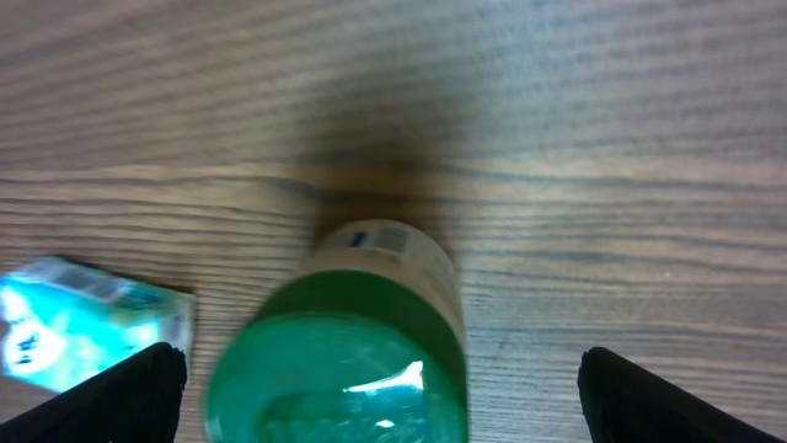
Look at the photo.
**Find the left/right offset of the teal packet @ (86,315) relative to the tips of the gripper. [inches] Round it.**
left 5 in

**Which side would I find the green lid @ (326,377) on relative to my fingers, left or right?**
left

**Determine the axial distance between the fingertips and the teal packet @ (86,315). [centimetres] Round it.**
6 cm

